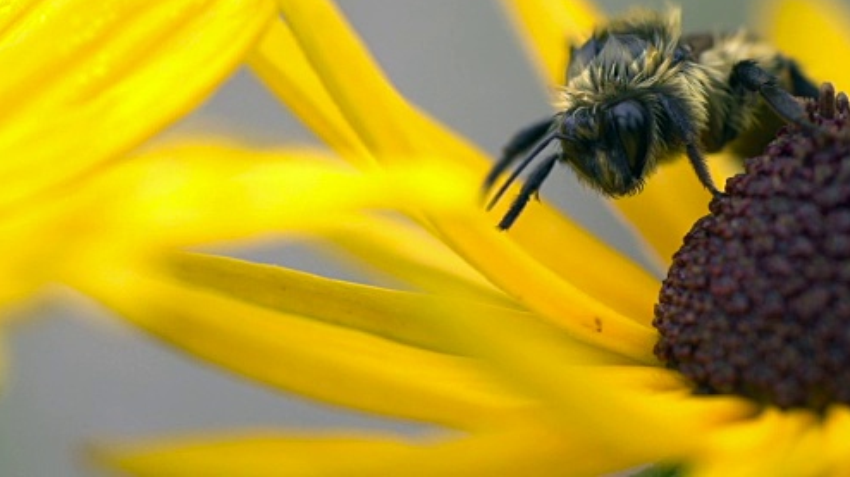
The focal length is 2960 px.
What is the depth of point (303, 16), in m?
0.106
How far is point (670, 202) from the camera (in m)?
0.127
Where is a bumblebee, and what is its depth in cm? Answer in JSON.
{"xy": [656, 107], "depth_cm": 11.8}
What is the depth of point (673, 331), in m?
0.114
